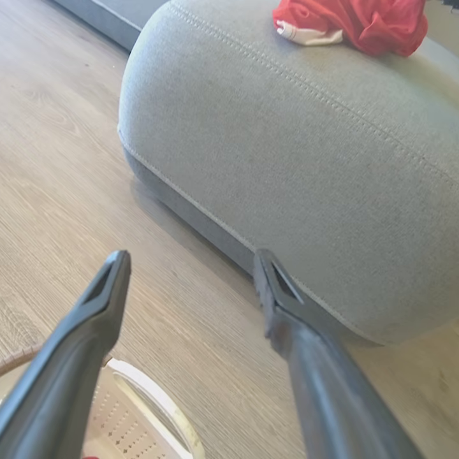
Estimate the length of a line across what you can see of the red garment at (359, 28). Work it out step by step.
Actual size ≈ 15.3 cm
Edge pixels: (301, 28), (427, 28)
Size in pixels = 427 − 301 = 126 px
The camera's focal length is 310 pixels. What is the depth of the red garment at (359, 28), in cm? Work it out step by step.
Depth = focal length × actual size / size in pixels = 310 × 15.3 / 126 = 37.6 cm
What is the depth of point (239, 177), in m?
0.416
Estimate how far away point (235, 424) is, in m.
0.411
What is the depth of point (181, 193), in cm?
49.4
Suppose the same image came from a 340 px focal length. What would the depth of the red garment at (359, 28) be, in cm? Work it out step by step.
Depth = focal length × actual size / size in pixels = 340 × 15.3 / 126 = 41.3 cm
